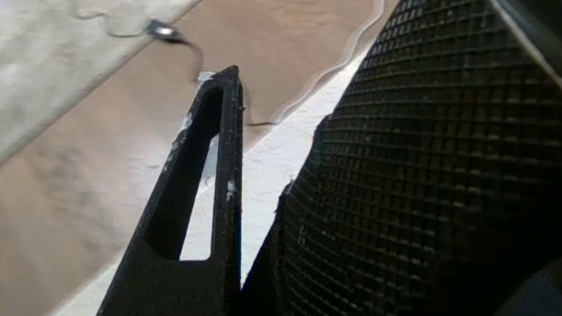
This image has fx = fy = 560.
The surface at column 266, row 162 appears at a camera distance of fifty-one centimetres.
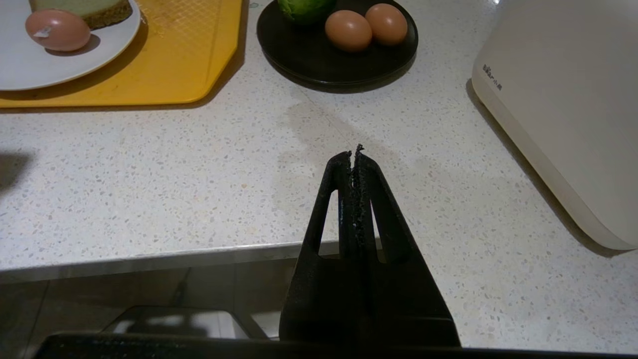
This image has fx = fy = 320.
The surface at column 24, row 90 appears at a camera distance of thirty-five centimetres.
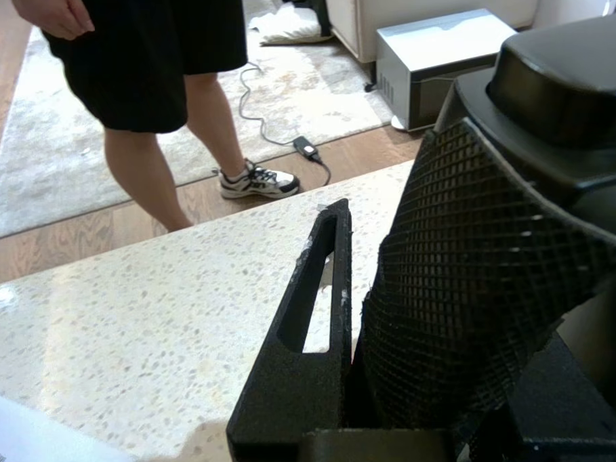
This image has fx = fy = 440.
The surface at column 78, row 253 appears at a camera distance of one hundred forty-seven centimetres.
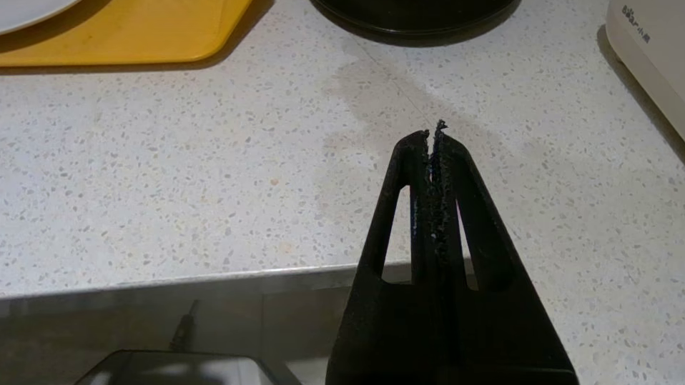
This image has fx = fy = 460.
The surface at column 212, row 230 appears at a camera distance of thirty centimetres.
